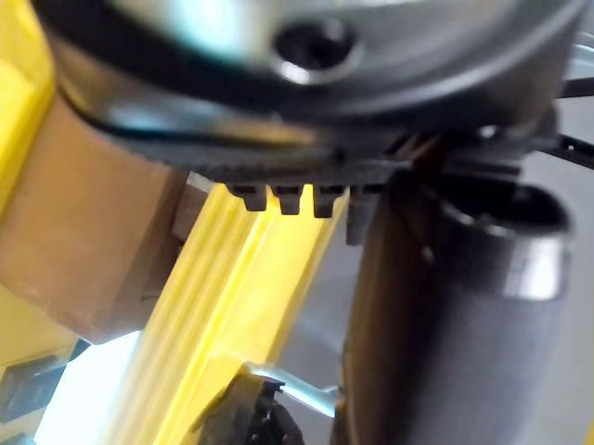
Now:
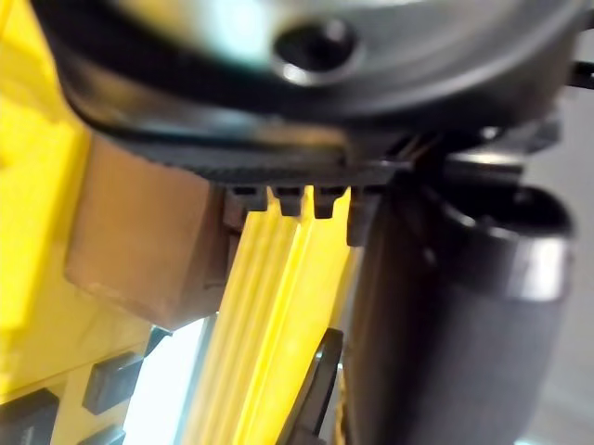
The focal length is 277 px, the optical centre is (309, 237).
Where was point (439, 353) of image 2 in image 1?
on the gripper
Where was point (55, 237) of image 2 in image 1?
out of view
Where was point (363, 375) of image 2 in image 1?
on the gripper
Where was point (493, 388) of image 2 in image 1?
moved
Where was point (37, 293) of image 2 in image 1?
out of view
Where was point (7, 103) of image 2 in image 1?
out of view
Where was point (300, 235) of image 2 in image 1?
[239, 268]
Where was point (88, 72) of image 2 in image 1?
on the gripper
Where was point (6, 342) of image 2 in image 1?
out of view
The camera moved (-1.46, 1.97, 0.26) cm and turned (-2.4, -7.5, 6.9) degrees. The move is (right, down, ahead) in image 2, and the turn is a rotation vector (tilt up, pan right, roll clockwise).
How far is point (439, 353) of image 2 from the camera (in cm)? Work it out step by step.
Same point in image 1: it moves with the camera, so can't triangulate
Estimated depth ≈ 4.9 cm
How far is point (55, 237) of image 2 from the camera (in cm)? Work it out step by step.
Same point in image 1: out of view, so can't triangulate
Estimated depth ≈ 53.8 cm
